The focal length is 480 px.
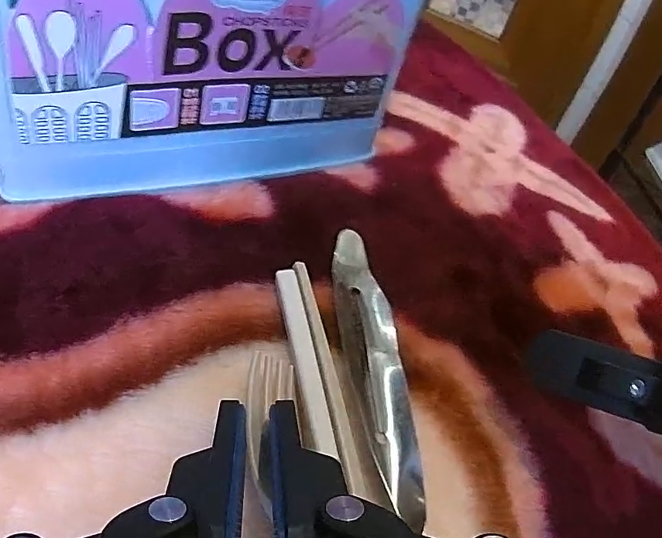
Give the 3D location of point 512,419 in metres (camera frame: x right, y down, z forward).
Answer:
(0.067, 0.053, 0.158)

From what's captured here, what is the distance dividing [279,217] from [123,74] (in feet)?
0.27

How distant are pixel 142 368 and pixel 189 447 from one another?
0.03m

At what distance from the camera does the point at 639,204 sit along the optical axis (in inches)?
17.22

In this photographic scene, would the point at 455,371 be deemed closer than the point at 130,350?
No

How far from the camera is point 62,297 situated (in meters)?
0.14

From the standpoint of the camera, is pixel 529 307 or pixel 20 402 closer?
pixel 20 402

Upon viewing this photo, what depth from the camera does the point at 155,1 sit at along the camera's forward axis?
0.442 ft

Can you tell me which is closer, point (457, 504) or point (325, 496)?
point (325, 496)

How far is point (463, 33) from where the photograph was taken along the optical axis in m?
1.41

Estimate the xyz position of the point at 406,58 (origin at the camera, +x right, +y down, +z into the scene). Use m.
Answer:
(0.068, -0.176, 0.373)

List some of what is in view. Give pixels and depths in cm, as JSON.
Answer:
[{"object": "metal knife", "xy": [376, 351], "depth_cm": 15.5}, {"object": "light blue utensil box", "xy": [186, 25], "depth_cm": 14.7}, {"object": "fork", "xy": [269, 374], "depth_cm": 14.2}]

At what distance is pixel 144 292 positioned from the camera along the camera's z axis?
0.15m

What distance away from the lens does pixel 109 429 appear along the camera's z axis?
116mm

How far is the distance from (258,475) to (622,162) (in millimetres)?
540

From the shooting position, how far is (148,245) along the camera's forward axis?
0.17 meters

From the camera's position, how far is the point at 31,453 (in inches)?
4.09

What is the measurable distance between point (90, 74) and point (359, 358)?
0.14 meters
